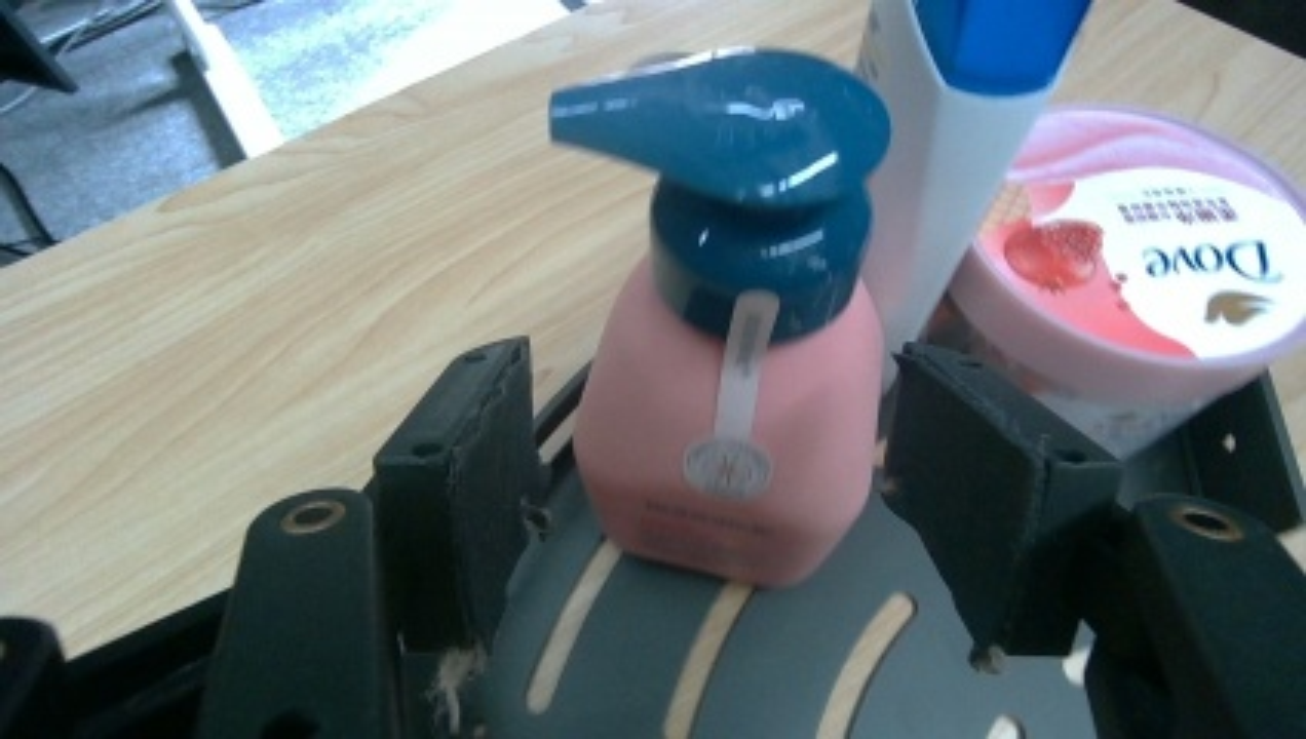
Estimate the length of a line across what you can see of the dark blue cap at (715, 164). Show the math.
Real span ≈ 4.9 cm
Endpoints: (698, 325), (727, 53)
Apparent span = √((727 - 698)² + (325 - 53)²) = 274 px
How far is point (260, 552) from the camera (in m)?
0.062
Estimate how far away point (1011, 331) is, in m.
0.179
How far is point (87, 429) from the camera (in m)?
0.242
